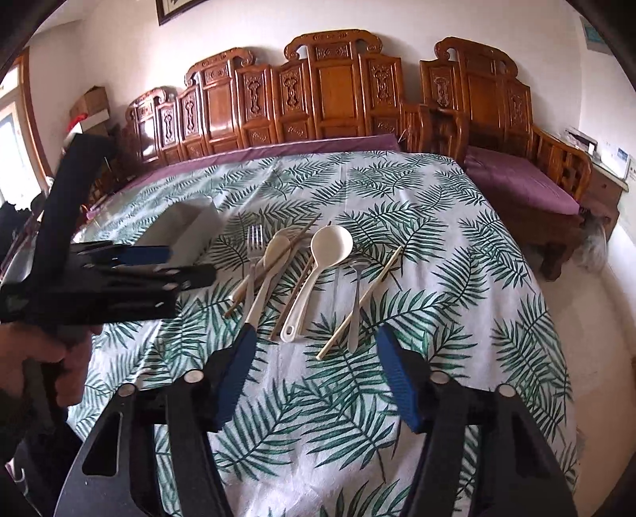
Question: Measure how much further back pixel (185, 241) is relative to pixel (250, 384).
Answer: 121 mm

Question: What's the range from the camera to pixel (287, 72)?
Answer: 1015 mm

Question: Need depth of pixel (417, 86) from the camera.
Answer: 944 mm

